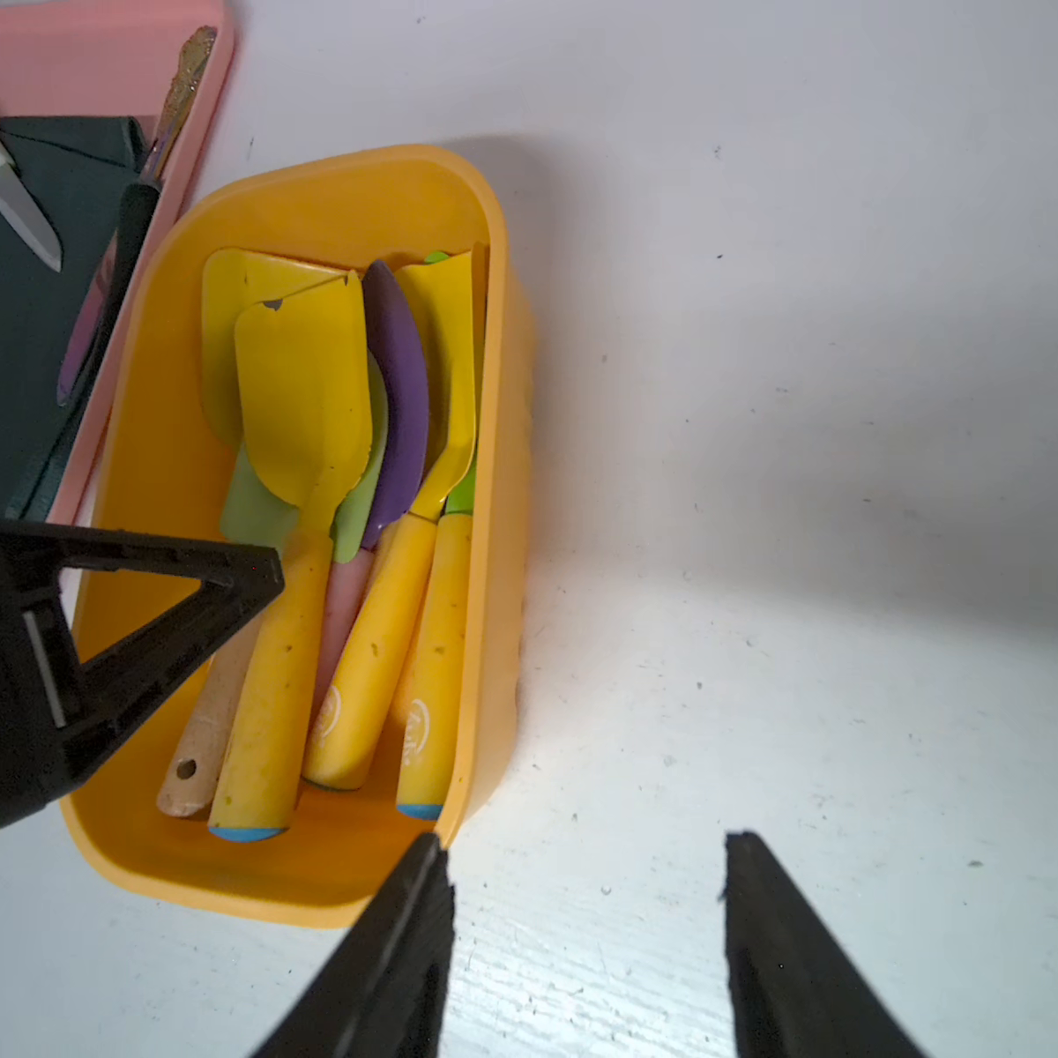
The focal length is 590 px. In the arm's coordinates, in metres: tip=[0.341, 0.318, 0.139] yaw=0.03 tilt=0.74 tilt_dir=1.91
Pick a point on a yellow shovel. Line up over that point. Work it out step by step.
Yellow shovel: at (301, 394)
Spot straight below the gripper: (672, 763)
Offset right in the image ~ -0.140 m
Offset up in the image ~ 0.130 m
Image right, in the arm's axes = (cos(yaw), sin(yaw)) = (cos(0.03), sin(0.03)) = (1.000, 0.030)
Image up, in the arm's axes = (-sin(yaw), cos(yaw)) = (-0.030, 1.000)
Move = offset right * image right + offset up * image up = -0.140 * (1.000, 0.030) + 0.130 * (-0.030, 1.000) = (-0.144, 0.126) m
Target = tip + move = (0.341, 0.318) + (-0.144, 0.126) = (0.197, 0.444) m
Distance to move = sqrt((-0.144)**2 + 0.126**2) = 0.191 m
Already lined up (within 0.02 m)? 0.191 >= 0.02, so no
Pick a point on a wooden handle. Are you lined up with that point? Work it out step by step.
Wooden handle: at (204, 733)
Spot straight below the gripper: (672, 763)
Offset right in the image ~ -0.170 m
Offset up in the image ~ 0.007 m
Image right, in the arm's axes = (cos(yaw), sin(yaw)) = (cos(0.03), sin(0.03)) = (1.000, 0.030)
Image up, in the arm's axes = (-sin(yaw), cos(yaw)) = (-0.030, 1.000)
Move = offset right * image right + offset up * image up = -0.170 * (1.000, 0.030) + 0.007 * (-0.030, 1.000) = (-0.170, 0.002) m
Target = tip + move = (0.341, 0.318) + (-0.170, 0.002) = (0.171, 0.320) m
Distance to move = sqrt((-0.170)**2 + 0.002**2) = 0.170 m
Lined up (within 0.02 m)? 0.170 >= 0.02, so no
